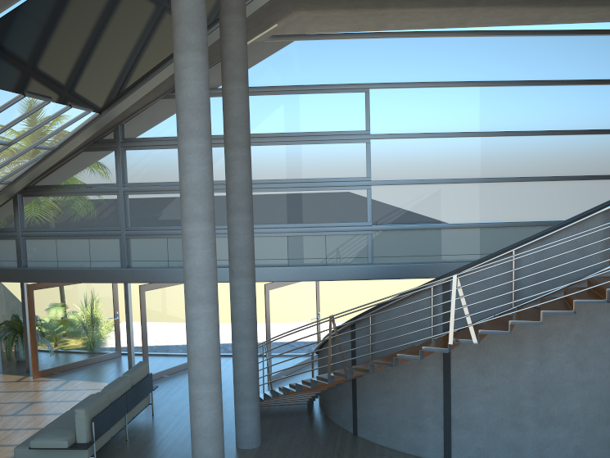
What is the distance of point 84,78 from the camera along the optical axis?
36.9 ft

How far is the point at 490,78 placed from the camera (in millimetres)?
14196

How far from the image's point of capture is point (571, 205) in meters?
14.4

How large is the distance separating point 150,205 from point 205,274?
6.99 m

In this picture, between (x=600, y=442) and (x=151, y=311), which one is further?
(x=151, y=311)

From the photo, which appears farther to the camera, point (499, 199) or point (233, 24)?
point (499, 199)

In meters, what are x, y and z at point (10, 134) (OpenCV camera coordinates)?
(-4.71, -1.50, 11.85)

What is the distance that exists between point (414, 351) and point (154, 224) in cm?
752

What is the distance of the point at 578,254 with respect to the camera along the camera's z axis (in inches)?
352

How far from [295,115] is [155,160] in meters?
2.96

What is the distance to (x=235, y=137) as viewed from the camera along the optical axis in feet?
33.9

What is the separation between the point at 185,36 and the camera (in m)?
7.97

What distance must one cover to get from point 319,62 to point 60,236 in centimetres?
642

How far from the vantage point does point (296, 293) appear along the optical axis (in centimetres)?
1508

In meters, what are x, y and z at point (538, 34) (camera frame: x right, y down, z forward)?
(4.52, -3.75, 14.12)

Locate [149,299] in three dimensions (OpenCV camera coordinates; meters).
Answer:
(-3.11, 1.41, 14.56)

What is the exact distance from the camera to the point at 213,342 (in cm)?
822

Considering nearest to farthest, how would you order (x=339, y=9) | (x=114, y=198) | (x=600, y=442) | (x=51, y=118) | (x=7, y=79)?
(x=600, y=442)
(x=7, y=79)
(x=51, y=118)
(x=339, y=9)
(x=114, y=198)

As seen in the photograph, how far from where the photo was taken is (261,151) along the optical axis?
565 inches

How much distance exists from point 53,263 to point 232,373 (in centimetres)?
439

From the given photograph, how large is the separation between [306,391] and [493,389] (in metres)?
2.87

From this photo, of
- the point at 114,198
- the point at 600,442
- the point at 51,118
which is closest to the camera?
the point at 600,442

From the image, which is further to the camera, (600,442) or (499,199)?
(499,199)
